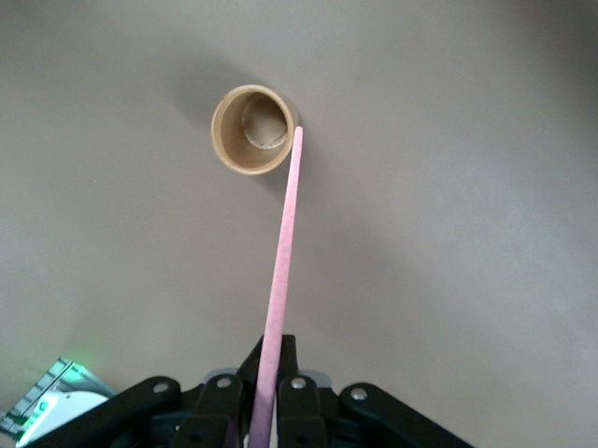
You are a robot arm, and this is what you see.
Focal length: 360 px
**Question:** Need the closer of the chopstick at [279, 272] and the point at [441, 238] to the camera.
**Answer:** chopstick at [279, 272]

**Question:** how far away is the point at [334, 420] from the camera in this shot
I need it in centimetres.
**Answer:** 10.6

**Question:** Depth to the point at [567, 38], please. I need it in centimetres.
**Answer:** 41.5

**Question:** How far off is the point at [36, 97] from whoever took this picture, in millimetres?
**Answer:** 457

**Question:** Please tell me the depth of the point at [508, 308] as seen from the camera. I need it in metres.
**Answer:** 0.536

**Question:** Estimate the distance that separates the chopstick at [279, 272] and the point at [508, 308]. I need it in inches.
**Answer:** 19.6

